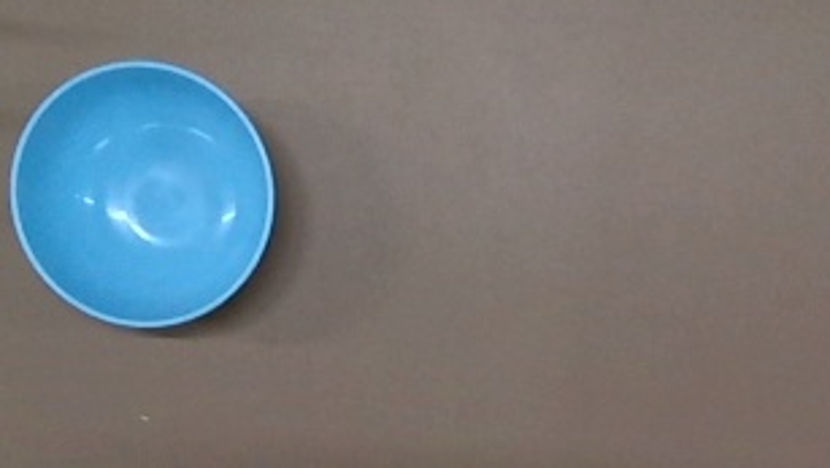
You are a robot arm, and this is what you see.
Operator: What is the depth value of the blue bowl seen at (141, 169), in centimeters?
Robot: Approximately 57.0 cm.
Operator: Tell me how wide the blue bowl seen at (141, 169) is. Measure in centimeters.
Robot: Approximately 13.5 cm.
